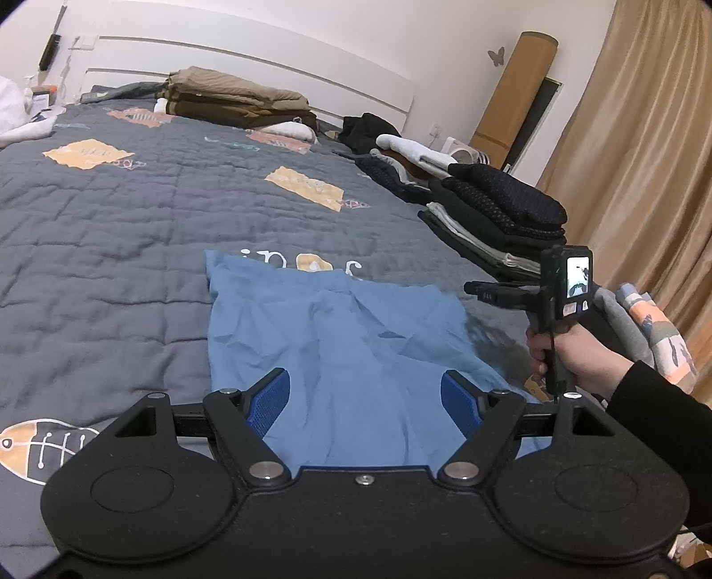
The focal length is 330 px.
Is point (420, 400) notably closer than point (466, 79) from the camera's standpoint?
Yes

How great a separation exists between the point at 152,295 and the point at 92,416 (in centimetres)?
14.6

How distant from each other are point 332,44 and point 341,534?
178.2 centimetres

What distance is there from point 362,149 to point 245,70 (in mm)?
680

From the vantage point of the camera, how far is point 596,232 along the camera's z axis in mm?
1269

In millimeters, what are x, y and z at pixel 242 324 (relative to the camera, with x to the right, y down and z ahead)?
(-101, 25, 261)

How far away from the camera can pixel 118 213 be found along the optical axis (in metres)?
0.353

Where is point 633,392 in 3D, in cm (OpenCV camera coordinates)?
(28.7, 10.5, 25.8)

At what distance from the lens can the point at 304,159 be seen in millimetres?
1002

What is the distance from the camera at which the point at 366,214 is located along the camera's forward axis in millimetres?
757

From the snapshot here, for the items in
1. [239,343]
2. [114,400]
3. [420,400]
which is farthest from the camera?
[420,400]

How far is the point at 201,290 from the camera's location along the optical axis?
31.4 centimetres

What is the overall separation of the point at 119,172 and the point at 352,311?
0.502 meters

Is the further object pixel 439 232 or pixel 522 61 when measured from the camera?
pixel 522 61

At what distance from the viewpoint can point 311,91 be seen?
1.384 meters

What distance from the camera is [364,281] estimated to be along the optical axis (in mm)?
458

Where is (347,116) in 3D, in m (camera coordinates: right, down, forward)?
(-0.085, -0.893, 1.512)

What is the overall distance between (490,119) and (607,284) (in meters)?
1.216

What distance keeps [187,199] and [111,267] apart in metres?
0.232

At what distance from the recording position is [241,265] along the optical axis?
1.153 ft

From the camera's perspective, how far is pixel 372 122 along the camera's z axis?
141.9 centimetres

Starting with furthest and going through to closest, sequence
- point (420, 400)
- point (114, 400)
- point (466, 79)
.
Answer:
point (466, 79)
point (420, 400)
point (114, 400)

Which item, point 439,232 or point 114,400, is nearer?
point 114,400
